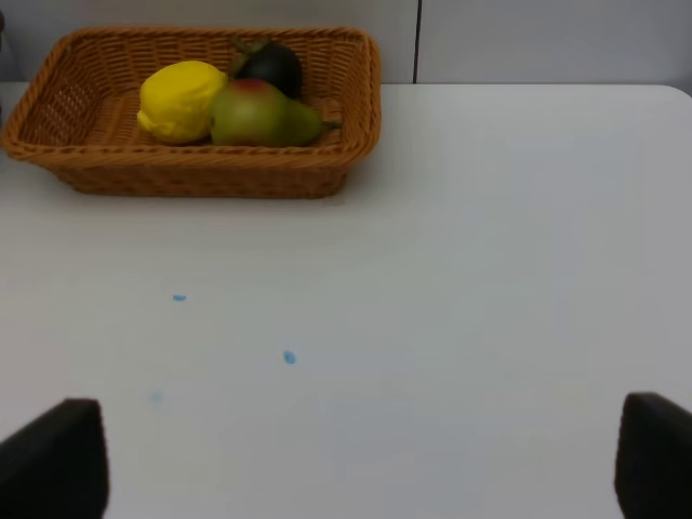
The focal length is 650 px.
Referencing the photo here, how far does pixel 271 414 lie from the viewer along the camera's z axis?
0.411 meters

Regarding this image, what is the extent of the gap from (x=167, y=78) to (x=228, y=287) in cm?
18.7

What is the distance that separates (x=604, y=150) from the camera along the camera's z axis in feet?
1.934

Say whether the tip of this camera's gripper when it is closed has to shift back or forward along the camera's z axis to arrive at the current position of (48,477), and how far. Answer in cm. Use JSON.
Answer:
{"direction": "back", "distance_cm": 2.4}

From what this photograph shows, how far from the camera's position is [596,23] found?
2.034 feet

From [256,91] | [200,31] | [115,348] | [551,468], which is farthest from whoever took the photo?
[200,31]

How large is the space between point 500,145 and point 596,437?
296 mm

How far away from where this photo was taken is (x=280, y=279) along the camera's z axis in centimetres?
49.0

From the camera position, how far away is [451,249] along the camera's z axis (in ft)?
1.667

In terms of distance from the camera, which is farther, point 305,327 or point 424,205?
point 424,205

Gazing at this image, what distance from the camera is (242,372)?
1.422 feet

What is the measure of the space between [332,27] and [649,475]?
1.828 ft

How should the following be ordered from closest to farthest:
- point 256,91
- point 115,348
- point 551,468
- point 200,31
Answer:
point 551,468, point 115,348, point 256,91, point 200,31

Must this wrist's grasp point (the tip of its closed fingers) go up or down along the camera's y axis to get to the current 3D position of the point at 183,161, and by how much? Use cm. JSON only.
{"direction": "up", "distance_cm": 10.8}

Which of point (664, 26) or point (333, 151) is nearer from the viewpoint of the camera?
point (333, 151)

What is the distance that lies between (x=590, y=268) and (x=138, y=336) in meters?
0.332

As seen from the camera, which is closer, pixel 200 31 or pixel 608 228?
pixel 608 228

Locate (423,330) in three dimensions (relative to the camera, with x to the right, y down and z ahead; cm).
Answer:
(5.5, 4.6, 45.4)

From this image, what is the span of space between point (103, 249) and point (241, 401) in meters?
0.188

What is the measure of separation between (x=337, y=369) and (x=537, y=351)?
0.442 ft

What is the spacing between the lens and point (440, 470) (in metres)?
0.383

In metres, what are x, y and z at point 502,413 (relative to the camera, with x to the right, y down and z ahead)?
(0.098, 0.093, 0.407)

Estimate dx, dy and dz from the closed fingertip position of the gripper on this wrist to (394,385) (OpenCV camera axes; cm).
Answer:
(2.8, 4.8, 30.4)

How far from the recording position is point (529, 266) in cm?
49.3

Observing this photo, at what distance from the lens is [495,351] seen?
0.440 meters

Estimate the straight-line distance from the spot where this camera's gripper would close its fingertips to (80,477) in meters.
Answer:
0.049

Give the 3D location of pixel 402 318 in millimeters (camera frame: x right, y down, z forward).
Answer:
(41, 38, 462)
